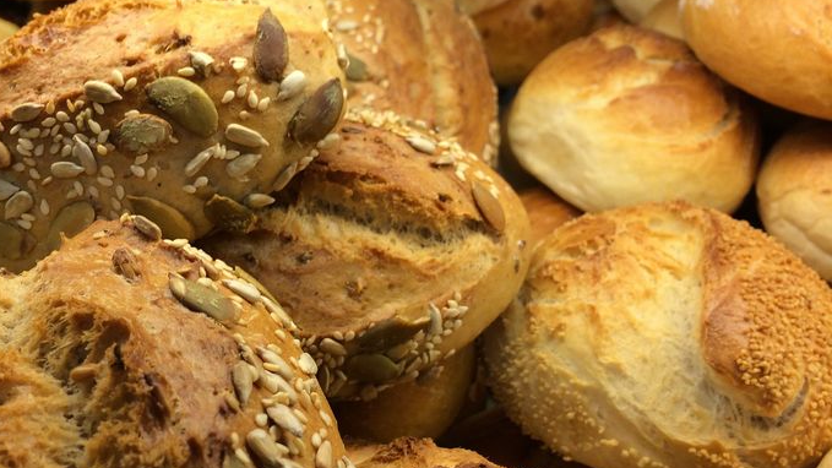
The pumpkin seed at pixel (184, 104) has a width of 0.7 cm.
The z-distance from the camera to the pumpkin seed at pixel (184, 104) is 26.6 cm.
